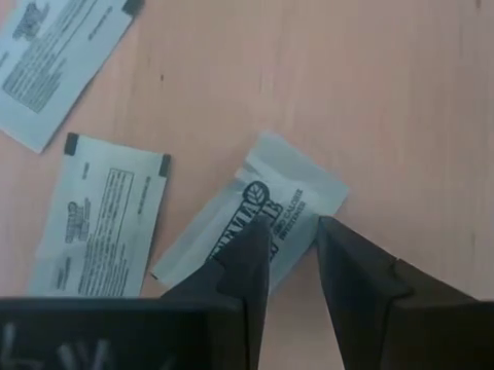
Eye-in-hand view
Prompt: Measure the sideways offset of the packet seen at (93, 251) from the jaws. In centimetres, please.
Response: left 6.3

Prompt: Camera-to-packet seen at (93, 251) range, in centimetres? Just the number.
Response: 10.6

